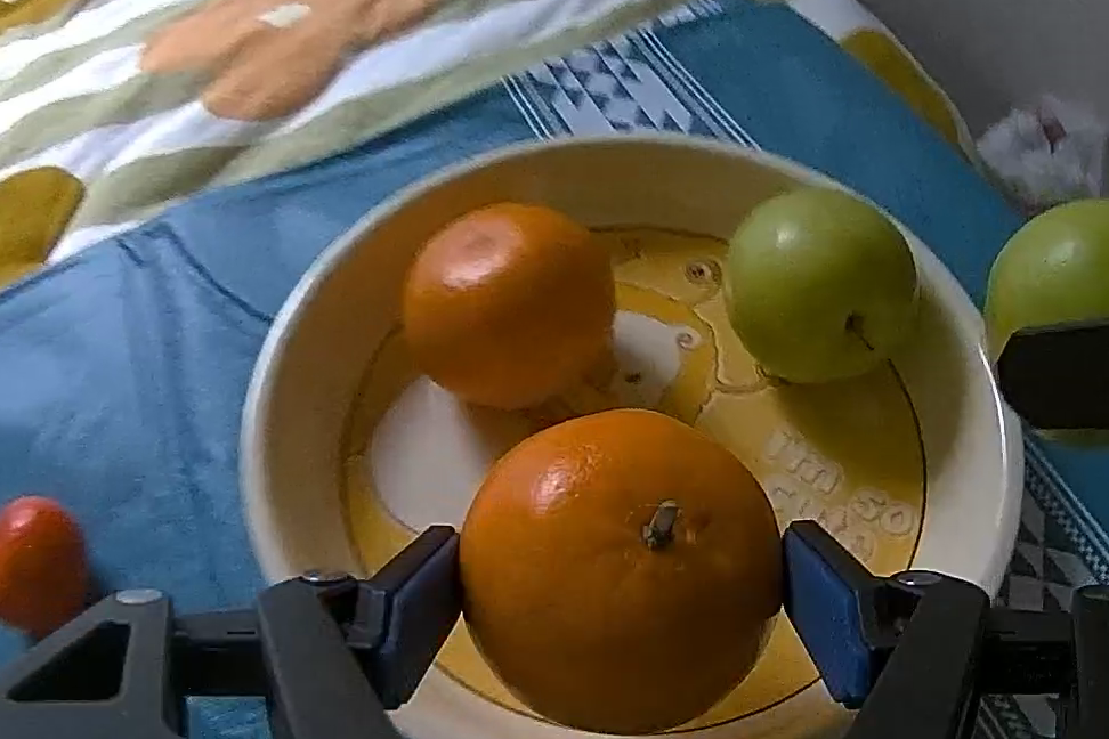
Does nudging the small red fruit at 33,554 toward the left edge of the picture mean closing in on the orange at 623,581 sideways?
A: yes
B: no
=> B
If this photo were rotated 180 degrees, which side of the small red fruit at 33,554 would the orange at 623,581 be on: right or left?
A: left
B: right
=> A
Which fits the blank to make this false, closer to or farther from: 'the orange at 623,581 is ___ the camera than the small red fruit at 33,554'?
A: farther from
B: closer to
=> A
